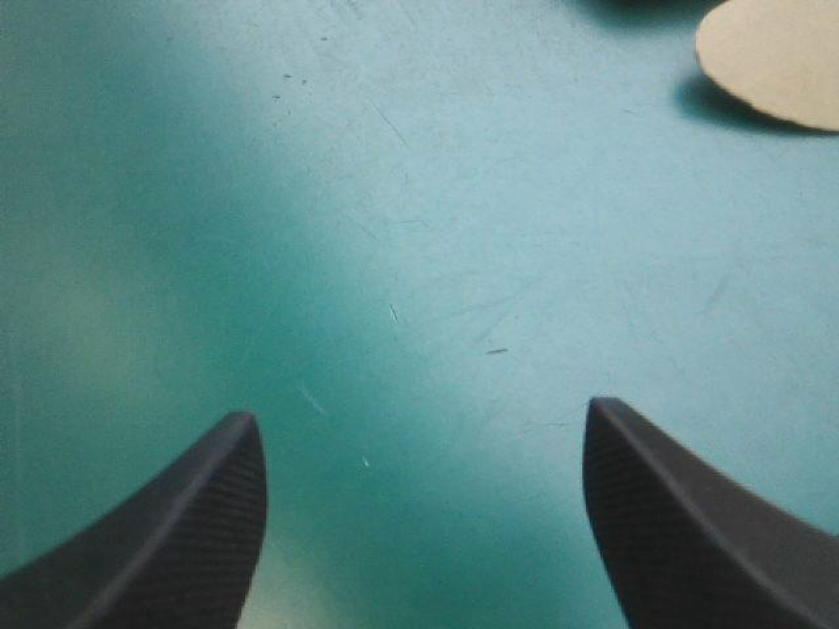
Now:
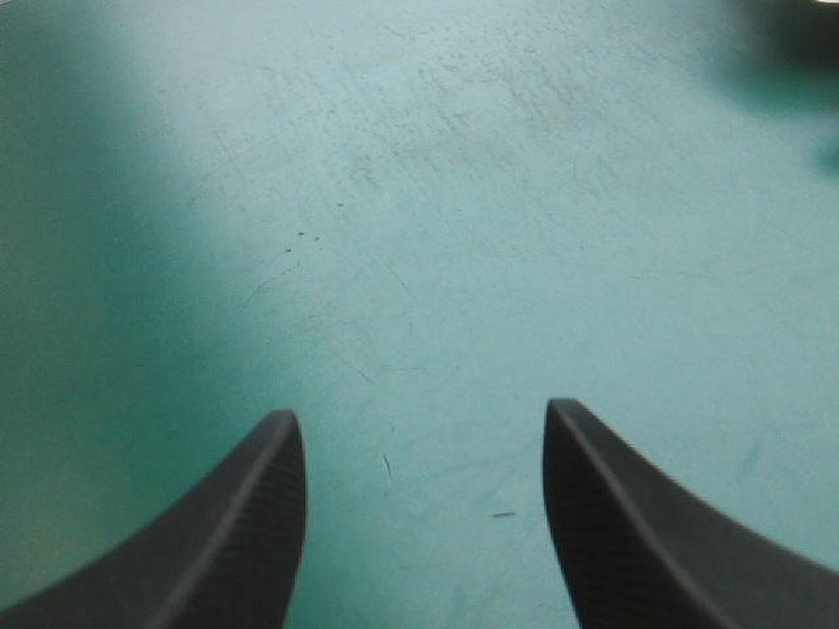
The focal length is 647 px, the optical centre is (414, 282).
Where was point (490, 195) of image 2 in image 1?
[482, 20]
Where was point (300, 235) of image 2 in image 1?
[287, 78]
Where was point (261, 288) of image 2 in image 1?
[255, 142]
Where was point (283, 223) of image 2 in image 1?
[267, 64]
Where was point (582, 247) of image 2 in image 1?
[576, 80]
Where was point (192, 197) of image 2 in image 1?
[166, 36]
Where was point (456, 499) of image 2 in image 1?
[456, 340]
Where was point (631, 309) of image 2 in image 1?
[620, 149]
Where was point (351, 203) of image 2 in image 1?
[335, 37]
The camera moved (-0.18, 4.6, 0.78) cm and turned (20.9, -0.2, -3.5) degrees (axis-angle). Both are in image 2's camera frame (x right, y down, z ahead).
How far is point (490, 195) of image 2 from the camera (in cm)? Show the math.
In image 1: (482, 20)
Lens distortion: small
Without the rotation = (482, 20) rotated by (-20.9, 0.2, 3.5) degrees = (487, 273)
Parallax in y = 273 - 195 = 78 px
Pixels from centre = 273 - 282 = -9 px
Depth = (focal length * move down - pixels from centre * move ahead) / parallax = (647 * 4.6 - (-9) * 0.78) / 78 = (2976.2 - (-7.02)) / 78 = 2983.22 / 78 = 38.2 cm
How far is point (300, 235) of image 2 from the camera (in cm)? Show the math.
In image 1: (287, 78)
Lens distortion: small
Without the rotation = (287, 78) rotated by (-20.9, 0.2, 3.5) degrees = (300, 313)
Parallax in y = 313 - 235 = 78 px
Pixels from centre = 313 - 282 = 31 px
Depth = (focal length * move down - pixels from centre * move ahead) / parallax = (647 * 4.6 - 31 * 0.78) / 78 = (2976.2 - 24.18) / 78 = 2952.02 / 78 = 37.8 cm
